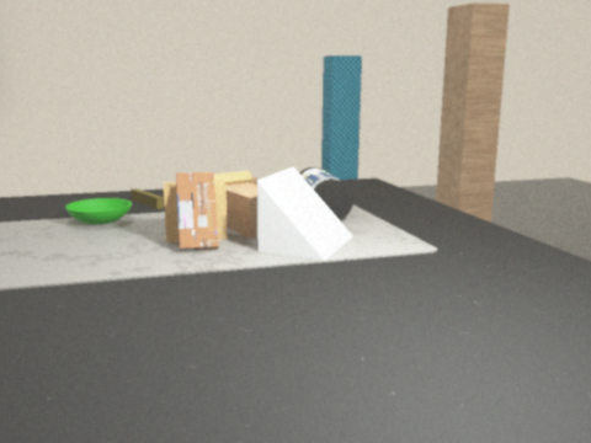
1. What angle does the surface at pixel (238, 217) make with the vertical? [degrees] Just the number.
0
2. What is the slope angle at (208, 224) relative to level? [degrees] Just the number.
59
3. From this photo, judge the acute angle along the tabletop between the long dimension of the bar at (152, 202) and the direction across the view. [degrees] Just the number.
50
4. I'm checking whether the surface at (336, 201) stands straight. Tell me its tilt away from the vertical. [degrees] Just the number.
0
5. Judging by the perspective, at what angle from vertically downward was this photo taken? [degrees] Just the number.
76
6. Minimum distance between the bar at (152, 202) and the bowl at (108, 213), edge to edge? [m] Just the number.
0.070
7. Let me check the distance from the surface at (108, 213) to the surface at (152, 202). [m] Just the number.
0.153
